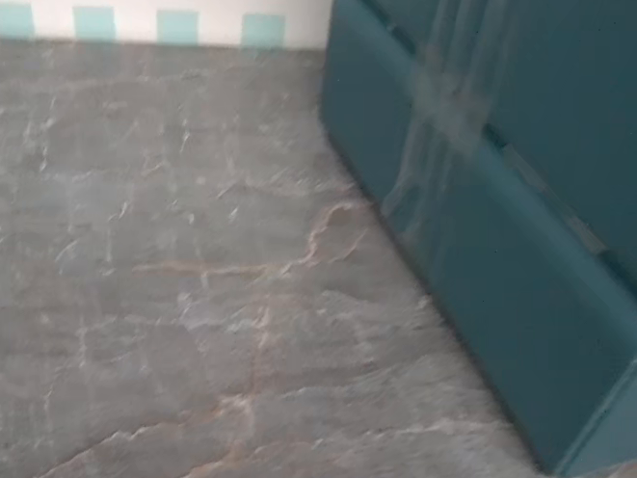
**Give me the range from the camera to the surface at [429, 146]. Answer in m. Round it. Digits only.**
0.26

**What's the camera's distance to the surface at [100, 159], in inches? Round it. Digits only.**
13

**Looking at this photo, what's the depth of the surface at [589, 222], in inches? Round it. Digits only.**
8

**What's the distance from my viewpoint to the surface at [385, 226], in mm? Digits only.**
312

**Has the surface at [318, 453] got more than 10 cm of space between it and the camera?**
Yes

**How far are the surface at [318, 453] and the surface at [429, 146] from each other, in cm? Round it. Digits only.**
11

